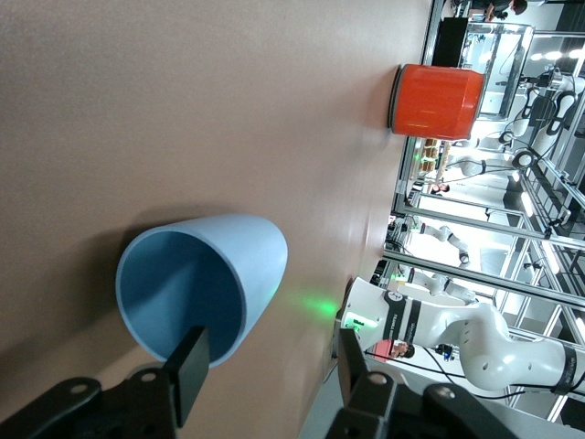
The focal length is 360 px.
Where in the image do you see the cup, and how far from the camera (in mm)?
(205,275), 245 mm

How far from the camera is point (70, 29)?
0.451ft

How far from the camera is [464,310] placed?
86.4 cm

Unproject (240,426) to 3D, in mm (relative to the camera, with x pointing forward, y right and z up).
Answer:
(401, -62, -231)

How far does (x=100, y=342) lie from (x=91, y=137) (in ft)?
0.34

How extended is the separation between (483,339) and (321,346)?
363 millimetres

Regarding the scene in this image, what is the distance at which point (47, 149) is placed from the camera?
13.9 cm

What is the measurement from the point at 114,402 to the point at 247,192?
20.9 centimetres

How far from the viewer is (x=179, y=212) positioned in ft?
0.73

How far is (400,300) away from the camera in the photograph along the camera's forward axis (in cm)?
88.1

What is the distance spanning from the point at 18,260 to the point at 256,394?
35.6 centimetres

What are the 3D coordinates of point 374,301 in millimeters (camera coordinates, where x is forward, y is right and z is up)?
(885, 197, -195)

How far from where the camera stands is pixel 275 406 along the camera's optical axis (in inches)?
20.46

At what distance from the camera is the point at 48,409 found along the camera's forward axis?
96 mm

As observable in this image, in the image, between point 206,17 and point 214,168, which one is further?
point 214,168

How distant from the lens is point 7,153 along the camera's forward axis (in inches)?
4.97

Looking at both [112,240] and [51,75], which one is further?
[112,240]
